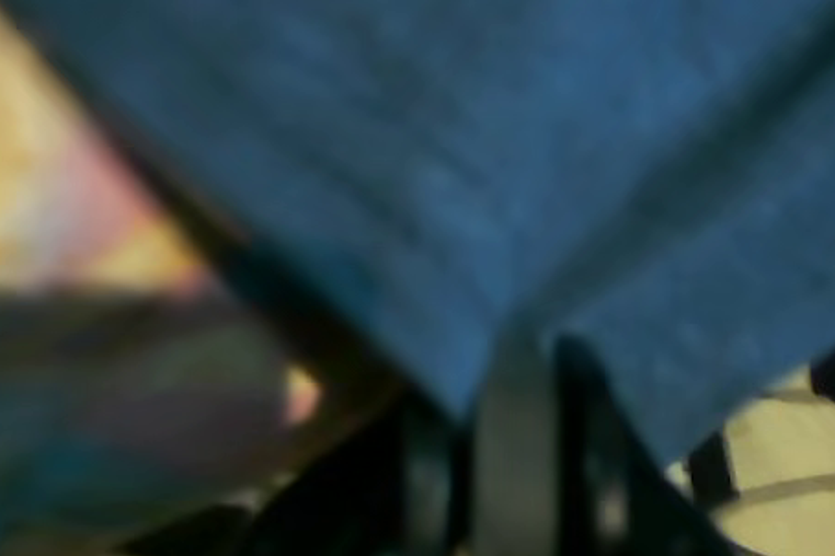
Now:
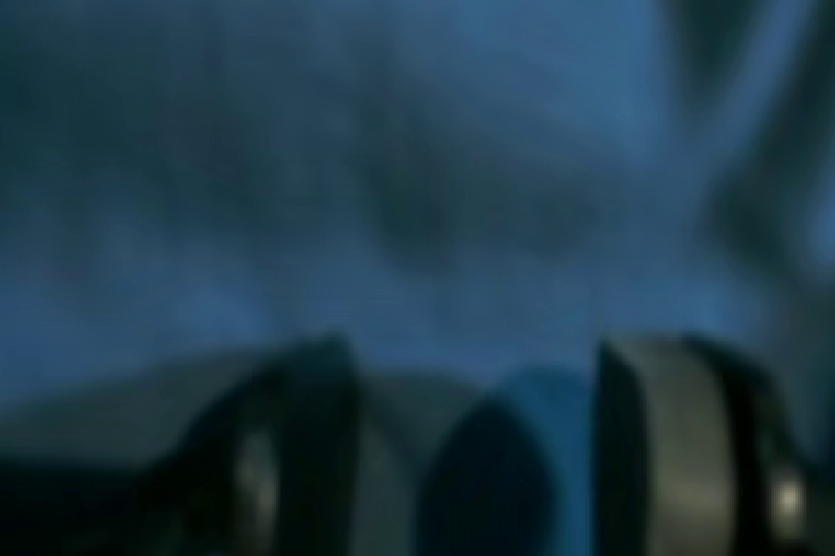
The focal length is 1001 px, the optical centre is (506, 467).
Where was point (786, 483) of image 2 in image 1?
on the gripper
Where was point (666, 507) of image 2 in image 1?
moved
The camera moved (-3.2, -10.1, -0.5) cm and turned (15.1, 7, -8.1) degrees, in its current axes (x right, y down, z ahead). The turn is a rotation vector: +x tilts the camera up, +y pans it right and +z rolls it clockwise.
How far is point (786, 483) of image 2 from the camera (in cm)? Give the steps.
Same point in image 1: it moves with the camera, so can't triangulate
Estimated depth: about 8.7 cm
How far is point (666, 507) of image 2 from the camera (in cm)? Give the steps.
Same point in image 1: it moved, so can't triangulate
Estimated depth: about 8.7 cm
